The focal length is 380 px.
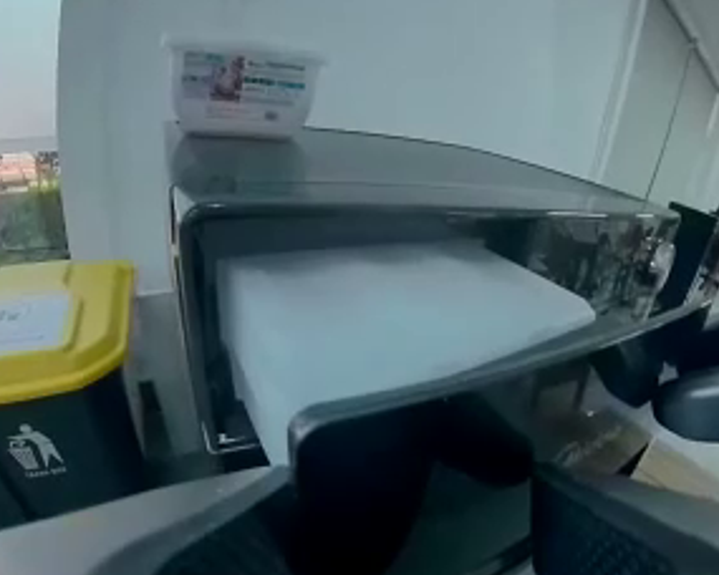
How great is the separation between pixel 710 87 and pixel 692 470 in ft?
14.344

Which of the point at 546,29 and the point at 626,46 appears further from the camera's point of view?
the point at 626,46

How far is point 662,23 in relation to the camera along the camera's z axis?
6.308 feet

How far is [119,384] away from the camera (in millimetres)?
552

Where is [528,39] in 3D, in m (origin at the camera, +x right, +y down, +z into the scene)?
(0.619, -0.955, 1.196)

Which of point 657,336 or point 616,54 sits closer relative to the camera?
point 657,336

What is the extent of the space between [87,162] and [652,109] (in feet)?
11.319

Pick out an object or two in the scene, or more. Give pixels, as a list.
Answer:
- panel [409, 493]

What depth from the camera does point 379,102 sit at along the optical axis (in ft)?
3.359

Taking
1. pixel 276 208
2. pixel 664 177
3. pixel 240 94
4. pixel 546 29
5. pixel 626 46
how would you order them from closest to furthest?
1. pixel 276 208
2. pixel 240 94
3. pixel 546 29
4. pixel 626 46
5. pixel 664 177

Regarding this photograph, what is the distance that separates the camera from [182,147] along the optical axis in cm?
28.9

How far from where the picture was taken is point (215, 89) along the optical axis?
1.109 feet

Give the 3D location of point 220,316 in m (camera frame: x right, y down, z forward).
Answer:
(-0.067, 0.014, 0.181)

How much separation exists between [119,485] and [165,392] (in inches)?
11.49

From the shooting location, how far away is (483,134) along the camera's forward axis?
1288 millimetres

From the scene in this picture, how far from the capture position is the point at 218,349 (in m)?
0.188

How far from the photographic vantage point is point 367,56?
3.092 feet

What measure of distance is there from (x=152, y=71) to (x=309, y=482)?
0.915m
